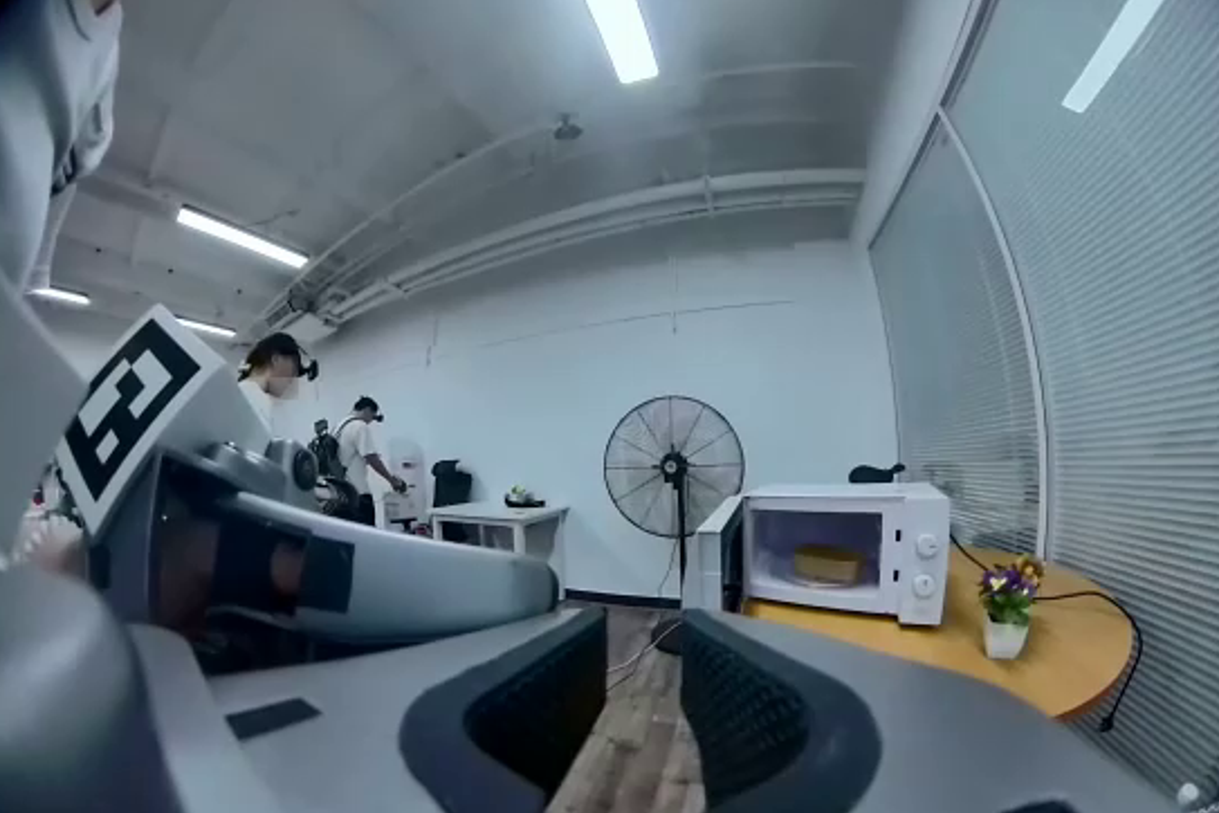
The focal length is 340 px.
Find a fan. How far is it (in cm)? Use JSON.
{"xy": [674, 457], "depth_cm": 182.9}
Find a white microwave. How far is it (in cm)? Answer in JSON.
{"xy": [863, 549], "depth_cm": 70.5}
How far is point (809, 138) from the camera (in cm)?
181.1
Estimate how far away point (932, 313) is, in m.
1.244
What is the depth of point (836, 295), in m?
2.061
